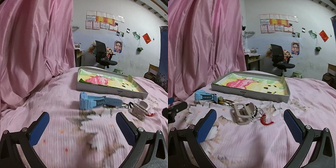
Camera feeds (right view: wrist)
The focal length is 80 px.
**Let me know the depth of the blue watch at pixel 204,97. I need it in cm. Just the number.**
23.1

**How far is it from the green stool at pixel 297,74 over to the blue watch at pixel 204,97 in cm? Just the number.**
213.1

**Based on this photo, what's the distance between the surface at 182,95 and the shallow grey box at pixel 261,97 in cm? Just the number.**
58.1

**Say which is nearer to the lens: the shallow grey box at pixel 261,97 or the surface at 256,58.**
shallow grey box at pixel 261,97

